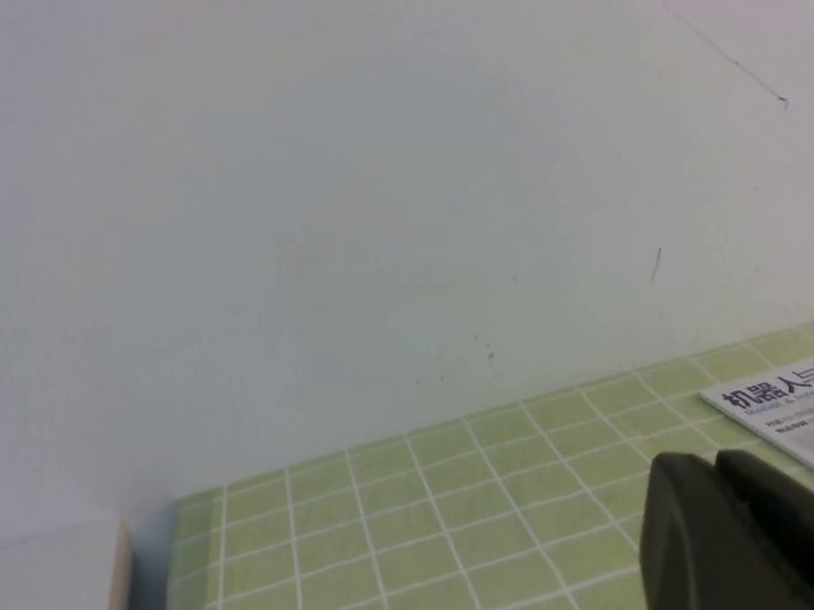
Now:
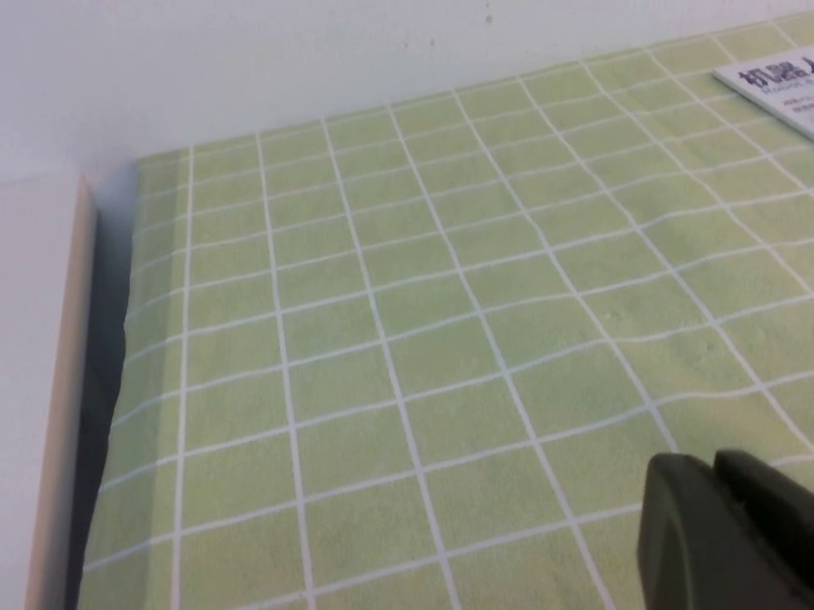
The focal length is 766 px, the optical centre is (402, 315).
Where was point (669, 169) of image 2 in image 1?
hidden
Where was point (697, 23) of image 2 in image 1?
[677, 347]
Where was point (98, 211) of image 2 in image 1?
[135, 554]
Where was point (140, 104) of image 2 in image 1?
[180, 452]
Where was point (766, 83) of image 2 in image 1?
[748, 404]
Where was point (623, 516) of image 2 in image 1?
out of view
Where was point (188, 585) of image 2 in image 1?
out of view
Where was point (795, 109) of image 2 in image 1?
[779, 430]
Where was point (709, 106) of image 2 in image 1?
[699, 428]
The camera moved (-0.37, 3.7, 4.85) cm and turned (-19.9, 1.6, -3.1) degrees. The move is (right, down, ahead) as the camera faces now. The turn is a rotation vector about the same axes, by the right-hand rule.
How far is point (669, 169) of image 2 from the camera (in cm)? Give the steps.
Same point in image 1: hidden, so can't triangulate
Depth by eye ≈ 47.3 cm
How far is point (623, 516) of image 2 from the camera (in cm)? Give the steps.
Same point in image 1: out of view, so can't triangulate
Depth by eye ≈ 29.5 cm
